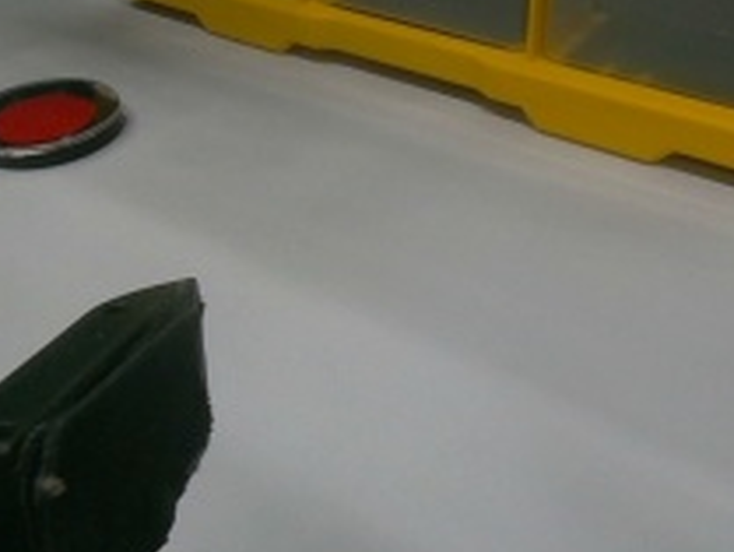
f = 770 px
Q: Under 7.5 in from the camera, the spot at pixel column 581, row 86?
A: No.
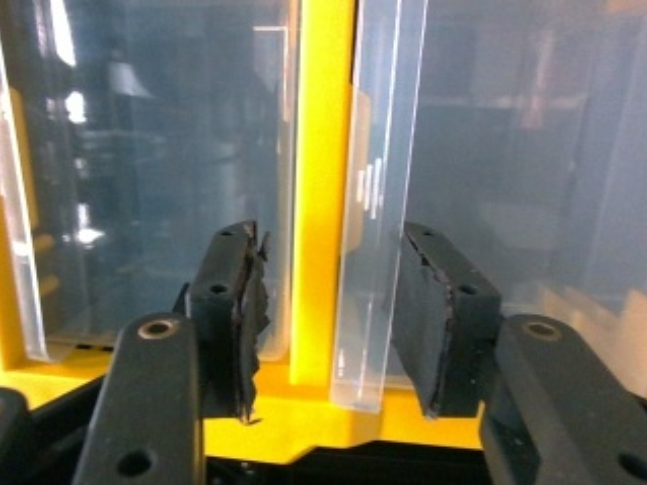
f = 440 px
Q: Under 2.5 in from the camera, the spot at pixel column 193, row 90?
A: No.
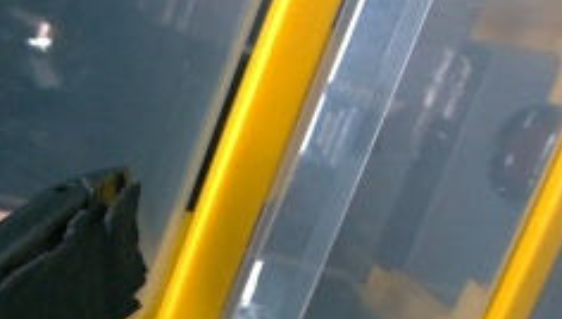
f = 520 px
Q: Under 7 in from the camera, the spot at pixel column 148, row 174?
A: Yes.
